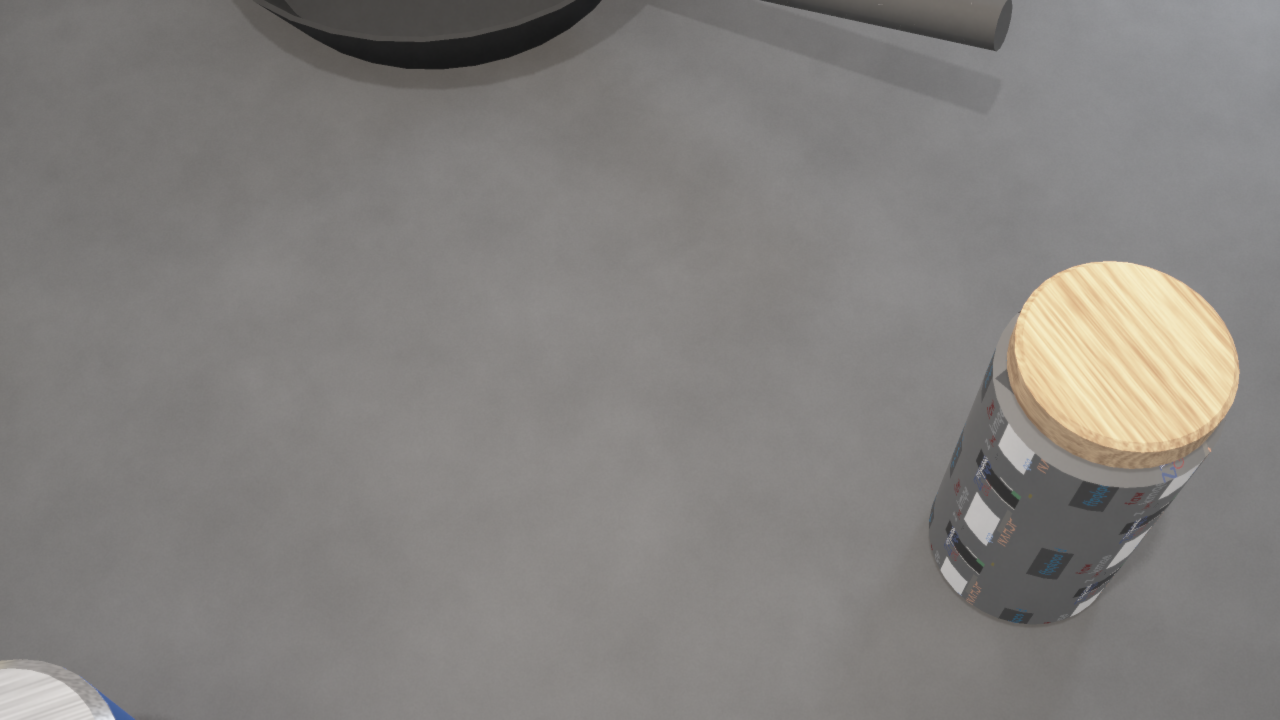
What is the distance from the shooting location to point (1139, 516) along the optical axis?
1.395 feet

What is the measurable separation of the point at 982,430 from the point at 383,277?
27.9 cm

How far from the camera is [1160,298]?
411 mm

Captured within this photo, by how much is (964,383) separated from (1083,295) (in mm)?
157

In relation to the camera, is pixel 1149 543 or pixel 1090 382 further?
pixel 1149 543

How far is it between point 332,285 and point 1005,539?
304 mm

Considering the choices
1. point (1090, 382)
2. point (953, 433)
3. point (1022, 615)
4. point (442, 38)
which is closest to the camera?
point (1090, 382)

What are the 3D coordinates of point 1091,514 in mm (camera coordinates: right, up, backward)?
(138, -47, -421)

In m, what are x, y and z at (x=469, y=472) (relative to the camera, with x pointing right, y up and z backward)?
(-0.068, -0.045, -0.551)

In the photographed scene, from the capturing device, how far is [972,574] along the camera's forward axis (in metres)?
0.495

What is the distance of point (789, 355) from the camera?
0.574 meters

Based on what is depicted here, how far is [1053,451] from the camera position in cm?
40.6

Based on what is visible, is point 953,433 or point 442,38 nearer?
point 953,433

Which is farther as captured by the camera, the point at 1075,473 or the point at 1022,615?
the point at 1022,615

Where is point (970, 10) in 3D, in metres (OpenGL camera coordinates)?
(0.137, 0.145, -0.571)

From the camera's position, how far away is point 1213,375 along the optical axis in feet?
1.305

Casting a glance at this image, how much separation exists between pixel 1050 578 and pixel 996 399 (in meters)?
0.086

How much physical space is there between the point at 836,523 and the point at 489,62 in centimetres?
28.1

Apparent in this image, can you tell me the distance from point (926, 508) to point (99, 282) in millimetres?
365

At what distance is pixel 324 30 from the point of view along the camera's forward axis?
1.998 feet

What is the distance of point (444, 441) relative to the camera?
55.8cm

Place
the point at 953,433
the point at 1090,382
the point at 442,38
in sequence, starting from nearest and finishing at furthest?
the point at 1090,382 < the point at 953,433 < the point at 442,38

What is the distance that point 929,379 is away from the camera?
56.7 cm
